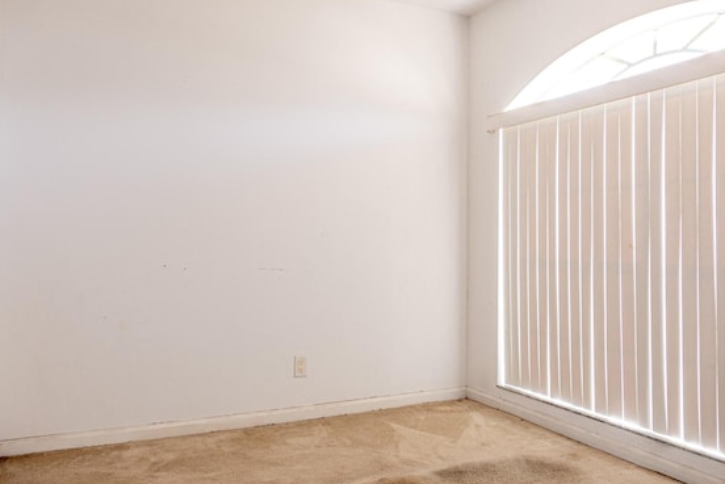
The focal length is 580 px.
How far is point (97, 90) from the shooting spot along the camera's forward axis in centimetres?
284

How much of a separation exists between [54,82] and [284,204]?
4.22 ft

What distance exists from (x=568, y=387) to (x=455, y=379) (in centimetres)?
85

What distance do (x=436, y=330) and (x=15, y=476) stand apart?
7.82 ft

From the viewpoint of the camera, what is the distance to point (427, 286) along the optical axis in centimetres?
372

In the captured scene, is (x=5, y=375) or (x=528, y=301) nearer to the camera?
(x=5, y=375)

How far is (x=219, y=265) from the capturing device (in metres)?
3.11

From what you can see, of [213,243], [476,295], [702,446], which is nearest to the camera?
[702,446]

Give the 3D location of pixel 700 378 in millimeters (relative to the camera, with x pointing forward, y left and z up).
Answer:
(2479, -1413, -568)

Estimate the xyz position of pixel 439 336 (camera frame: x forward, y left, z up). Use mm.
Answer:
(3762, -492, -603)

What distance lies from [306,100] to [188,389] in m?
1.72

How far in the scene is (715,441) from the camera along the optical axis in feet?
7.98

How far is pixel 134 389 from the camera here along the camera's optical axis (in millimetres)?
2923

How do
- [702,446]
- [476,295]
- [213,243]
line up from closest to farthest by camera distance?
[702,446] → [213,243] → [476,295]

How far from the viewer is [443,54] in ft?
12.4

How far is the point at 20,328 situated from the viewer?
270 cm

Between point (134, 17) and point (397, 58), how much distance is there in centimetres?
154

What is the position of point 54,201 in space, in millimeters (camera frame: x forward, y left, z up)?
(2759, 1479, 192)

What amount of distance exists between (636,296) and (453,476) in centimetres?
118

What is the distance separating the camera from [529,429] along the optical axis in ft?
10.5

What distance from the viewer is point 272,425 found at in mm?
3206

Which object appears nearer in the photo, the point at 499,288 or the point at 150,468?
the point at 150,468
